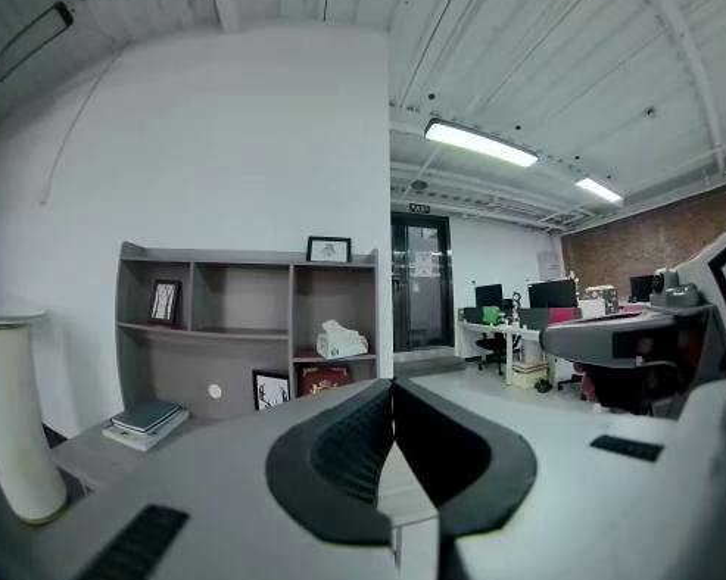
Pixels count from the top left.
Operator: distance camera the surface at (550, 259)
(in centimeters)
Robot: It's about 389.0 centimeters away.
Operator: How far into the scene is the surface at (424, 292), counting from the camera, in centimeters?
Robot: Roughly 349.7 centimeters from the viewpoint.
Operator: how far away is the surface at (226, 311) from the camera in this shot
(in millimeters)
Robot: Roughly 714 millimeters.
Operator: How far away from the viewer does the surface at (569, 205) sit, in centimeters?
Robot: 286.6 centimeters, roughly.
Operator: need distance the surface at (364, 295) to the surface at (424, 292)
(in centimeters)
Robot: I'd say 288.2 centimeters.
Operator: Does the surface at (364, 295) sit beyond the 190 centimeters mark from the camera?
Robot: no
